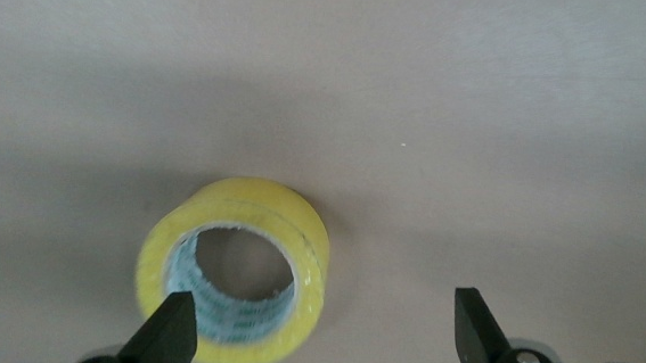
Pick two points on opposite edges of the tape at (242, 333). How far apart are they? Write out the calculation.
Real size ≈ 10.7 cm
Edge pixels: (173, 212), (309, 332)
Size in the image = √((309 - 173)² + (332 - 212)²) = 181 px
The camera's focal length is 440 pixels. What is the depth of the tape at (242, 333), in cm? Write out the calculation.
Depth = focal length · real size / size in the image = 440 · 10.7 / 181 = 26.0 cm
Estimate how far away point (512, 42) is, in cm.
28.0
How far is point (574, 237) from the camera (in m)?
0.30
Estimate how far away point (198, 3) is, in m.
0.28
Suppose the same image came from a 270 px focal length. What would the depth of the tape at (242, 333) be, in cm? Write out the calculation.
Depth = focal length · real size / size in the image = 270 · 10.7 / 181 = 16.0 cm
